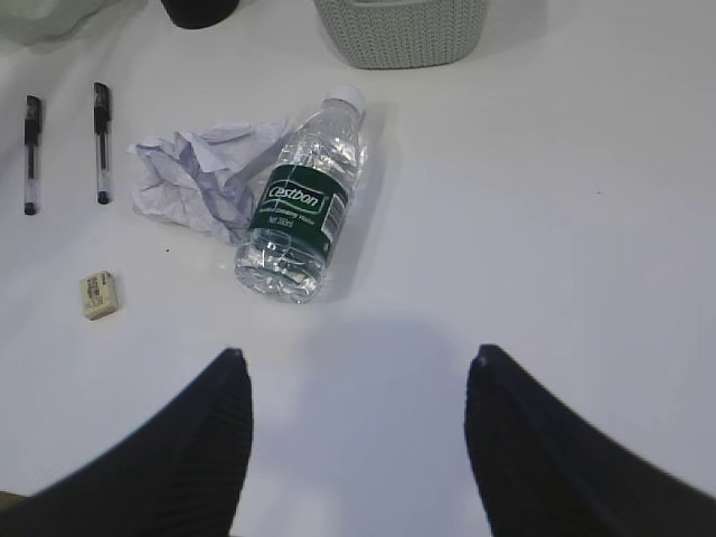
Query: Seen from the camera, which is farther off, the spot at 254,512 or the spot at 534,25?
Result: spot at 534,25
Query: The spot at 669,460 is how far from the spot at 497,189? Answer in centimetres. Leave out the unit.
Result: 20.4
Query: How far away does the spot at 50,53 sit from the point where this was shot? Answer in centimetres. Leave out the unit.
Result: 60.0
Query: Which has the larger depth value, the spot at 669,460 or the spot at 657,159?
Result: spot at 657,159
